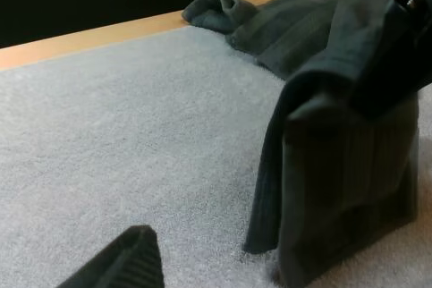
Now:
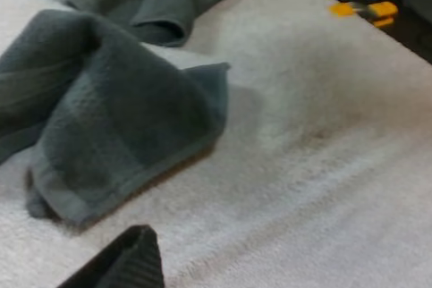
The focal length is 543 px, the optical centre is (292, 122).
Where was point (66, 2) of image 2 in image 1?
[258, 62]
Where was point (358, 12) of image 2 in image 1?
out of view
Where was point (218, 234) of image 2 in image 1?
[406, 287]
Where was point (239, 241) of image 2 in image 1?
out of view
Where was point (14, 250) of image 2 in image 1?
out of view
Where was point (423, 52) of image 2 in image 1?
out of view
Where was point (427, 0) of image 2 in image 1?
out of view
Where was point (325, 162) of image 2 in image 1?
out of view
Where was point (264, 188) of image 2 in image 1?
out of view
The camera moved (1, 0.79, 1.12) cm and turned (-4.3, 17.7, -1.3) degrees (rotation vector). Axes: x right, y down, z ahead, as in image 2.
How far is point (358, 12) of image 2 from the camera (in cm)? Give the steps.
In image 1: out of view, so can't triangulate
Estimated depth ≈ 82.6 cm
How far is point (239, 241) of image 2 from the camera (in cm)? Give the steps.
In image 1: out of view, so can't triangulate
Estimated depth ≈ 44.5 cm
